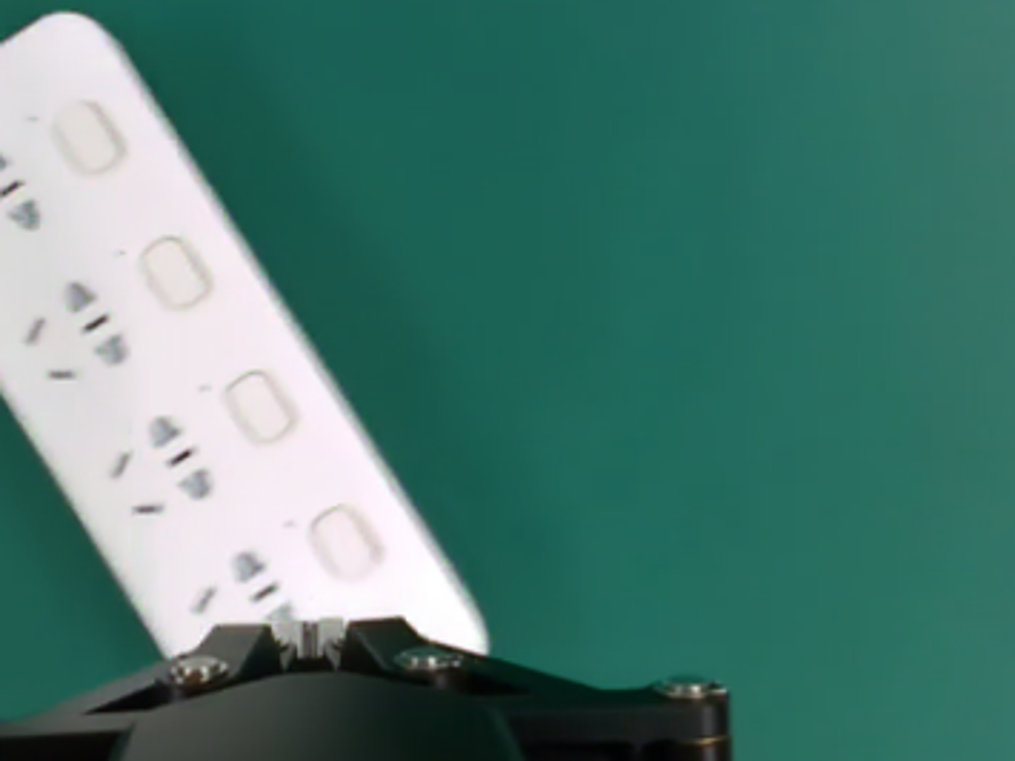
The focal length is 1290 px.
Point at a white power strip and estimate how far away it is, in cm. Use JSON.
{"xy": [32, 175], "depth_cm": 34.3}
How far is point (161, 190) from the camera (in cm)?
34.3
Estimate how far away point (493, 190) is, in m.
0.367
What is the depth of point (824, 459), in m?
0.367
